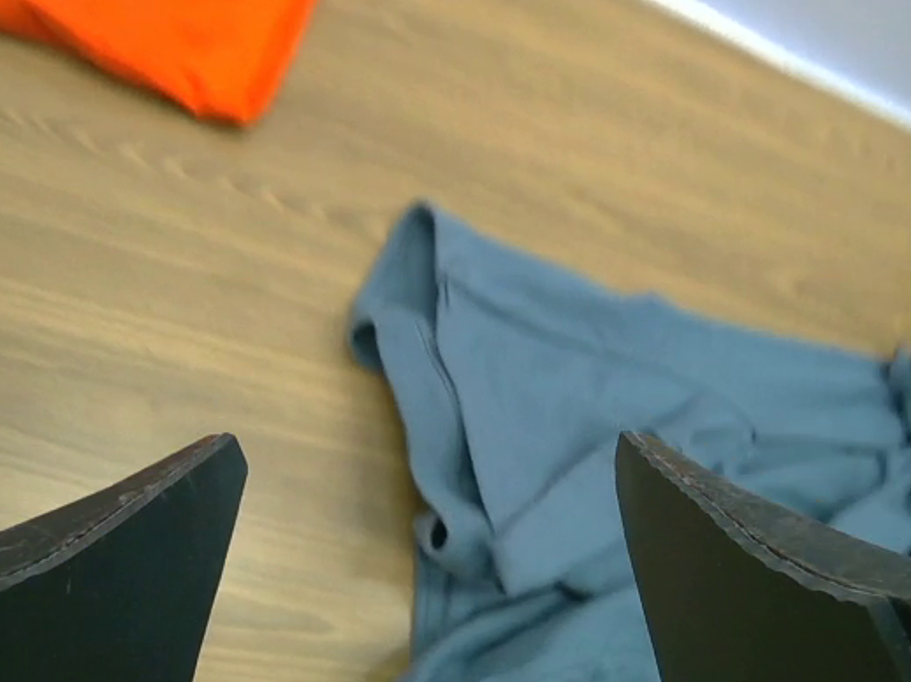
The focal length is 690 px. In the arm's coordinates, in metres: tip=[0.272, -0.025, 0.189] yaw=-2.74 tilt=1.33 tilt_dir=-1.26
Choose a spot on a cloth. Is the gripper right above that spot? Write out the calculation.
Cloth: pixel (517, 366)
Spot straight below the gripper: (304, 567)
Error right in the image ≈ 0.109 m
Error up in the image ≈ 0.113 m
Image right, in the arm's axes = (cos(yaw), sin(yaw)) = (cos(-2.74), sin(-2.74)) = (-0.920, -0.391)
Image up, in the arm's axes = (-sin(yaw), cos(yaw)) = (0.391, -0.920)
Move = error right × image right + error up × image up = 0.109 × (-0.920, -0.391) + 0.113 × (0.391, -0.920) = (-0.056, -0.147) m
New position = tip + move = (0.272, -0.025) + (-0.056, -0.147) = (0.216, -0.172) m
Length of the move = √((-0.056)² + (-0.147)²) = 0.157 m
Lined up (within 0.02 m)? 0.157 ≥ 0.02, so no
